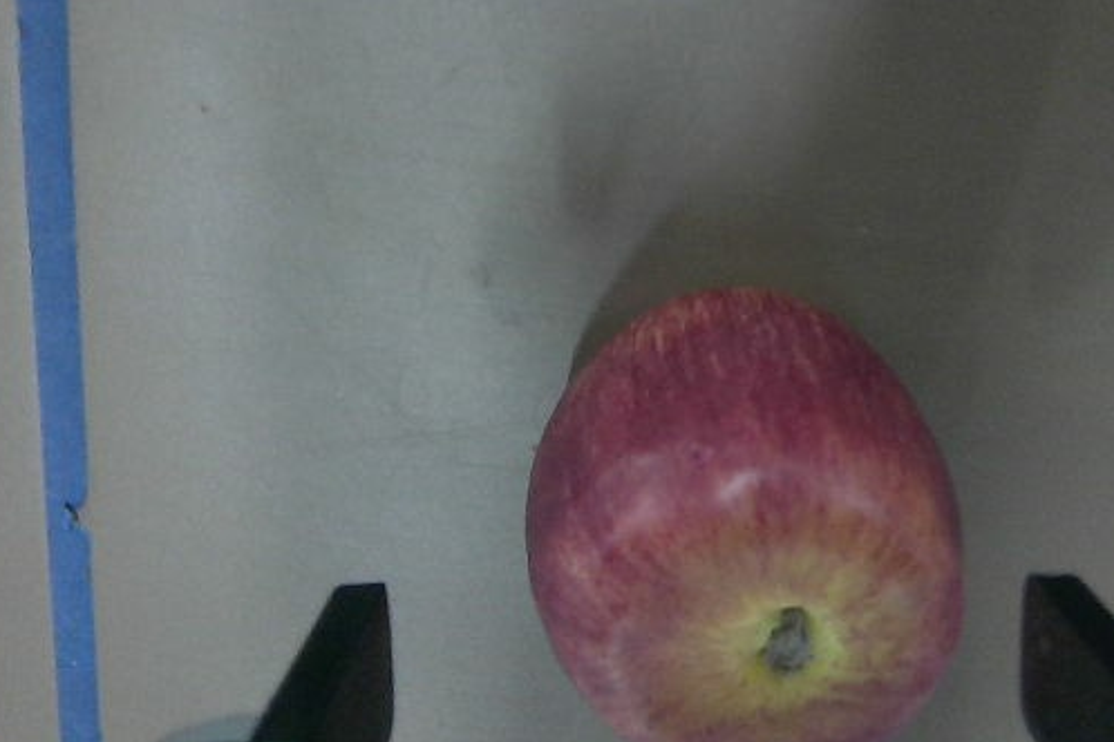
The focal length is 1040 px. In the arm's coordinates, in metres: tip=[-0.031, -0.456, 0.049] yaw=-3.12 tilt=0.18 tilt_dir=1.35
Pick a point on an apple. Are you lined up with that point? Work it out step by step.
Apple: pixel (746, 521)
Where the gripper would land: (699, 601)
Error right in the picture ≈ 0.006 m
Error up in the picture ≈ 0.016 m
Picture right, in the arm's axes = (cos(yaw), sin(yaw)) = (cos(-3.12), sin(-3.12)) = (-1.000, -0.022)
Picture up, in the arm's axes = (-sin(yaw), cos(yaw)) = (0.022, -1.000)
Move = error right × picture right + error up × picture up = 0.006 × (-1.000, -0.022) + 0.016 × (0.022, -1.000) = (-0.006, -0.016) m
New position = tip + move = (-0.031, -0.456) + (-0.006, -0.016) = (-0.037, -0.472) m
Length of the move = √((-0.006)² + (-0.016)²) = 0.017 m
Lined up (within 0.02 m)? 0.017 < 0.02, so yes
